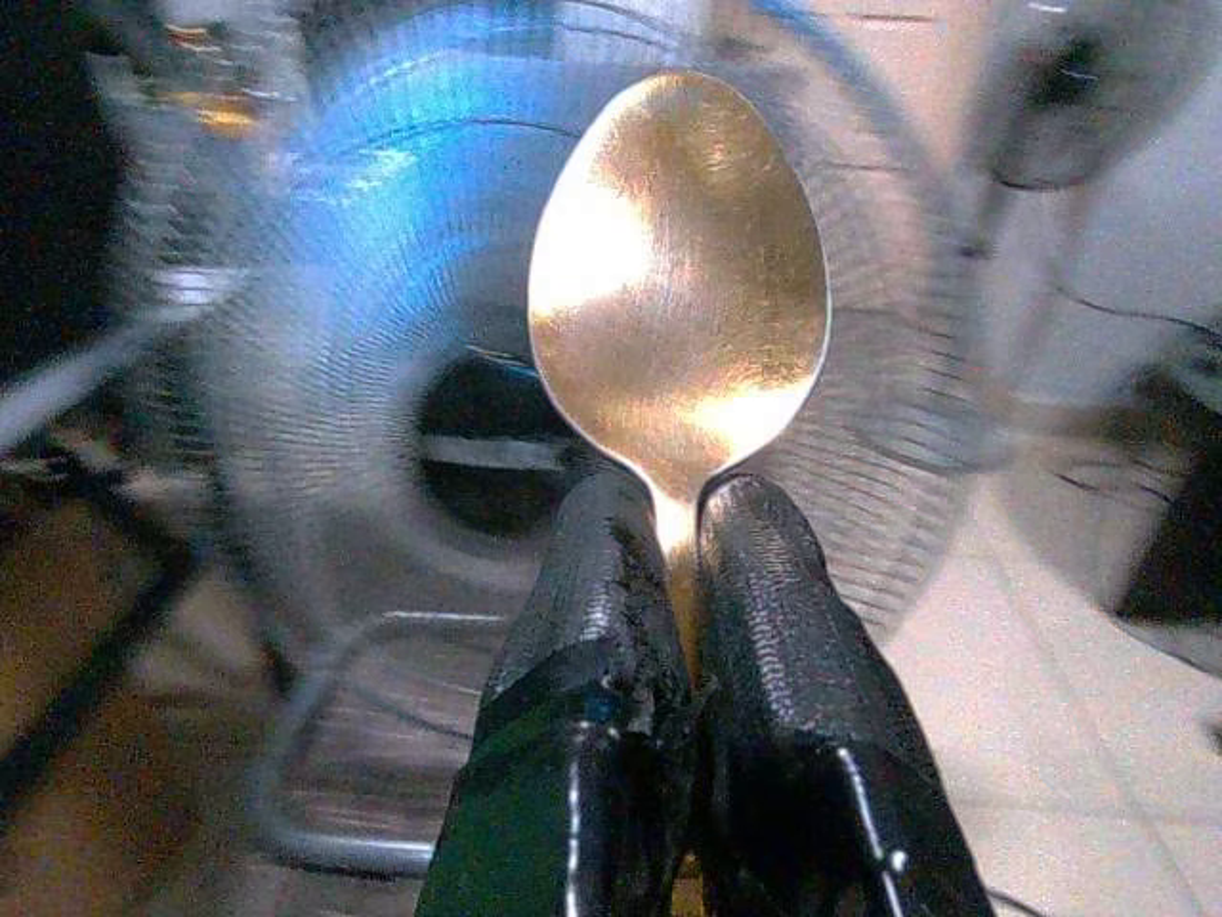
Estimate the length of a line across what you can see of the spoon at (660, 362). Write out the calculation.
Physical size ~ 4.1 cm
Edge pixels: (530, 311), (793, 415)
Apparent size = sqrt((793 - 530)**2 + (415 - 311)**2) = 283 px
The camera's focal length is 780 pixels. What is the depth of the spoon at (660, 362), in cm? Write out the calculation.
Depth = focal length * physical size / apparent size = 780 * 4.1 / 283 = 11.3 cm
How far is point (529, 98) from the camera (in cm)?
36.0
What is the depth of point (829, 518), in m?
0.390
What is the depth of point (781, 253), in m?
0.114
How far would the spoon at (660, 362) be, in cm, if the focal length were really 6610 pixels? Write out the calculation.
Depth = focal length * physical size / apparent size = 6610 * 4.1 / 283 = 95.8 cm
